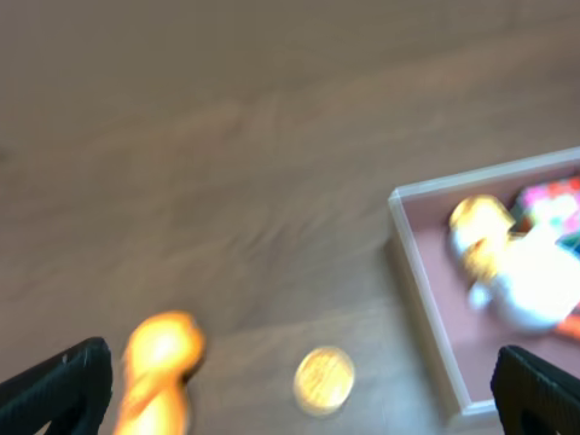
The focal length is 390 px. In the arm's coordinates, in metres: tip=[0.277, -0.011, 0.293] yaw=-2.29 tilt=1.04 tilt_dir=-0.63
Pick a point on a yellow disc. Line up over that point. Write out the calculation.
Yellow disc: pixel (323, 382)
Where the gripper would land: below the image
Error right in the image ≈ -0.024 m
Error up in the image ≈ 0.047 m
Image right, in the arm's axes = (cos(yaw), sin(yaw)) = (cos(-2.29), sin(-2.29)) = (-0.659, -0.752)
Image up, in the arm's axes = (-sin(yaw), cos(yaw)) = (0.752, -0.659)
Move = error right × image right + error up × image up = -0.024 × (-0.659, -0.752) + 0.047 × (0.752, -0.659) = (0.051, -0.013) m
Target = tip + move = (0.277, -0.011) + (0.051, -0.013) = (0.328, -0.024) m
Length of the move = √(0.051² + (-0.013)²) = 0.053 m
Already lined up (within 0.02 m)? 0.053 ≥ 0.02, so no
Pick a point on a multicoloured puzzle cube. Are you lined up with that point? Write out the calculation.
Multicoloured puzzle cube: pixel (560, 203)
Where the gripper would land: below the image
Error right in the image ≈ 0.211 m
Error up in the image ≈ 0.194 m
Image right, in the arm's axes = (cos(yaw), sin(yaw)) = (cos(-2.29), sin(-2.29)) = (-0.659, -0.752)
Image up, in the arm's axes = (-sin(yaw), cos(yaw)) = (0.752, -0.659)
Move = error right × image right + error up × image up = 0.211 × (-0.659, -0.752) + 0.194 × (0.752, -0.659) = (0.007, -0.287) m
Target = tip + move = (0.277, -0.011) + (0.007, -0.287) = (0.284, -0.298) m
Length of the move = √(0.007² + (-0.287)²) = 0.287 m
Lined up (within 0.02 m)? 0.287 ≥ 0.02, so no
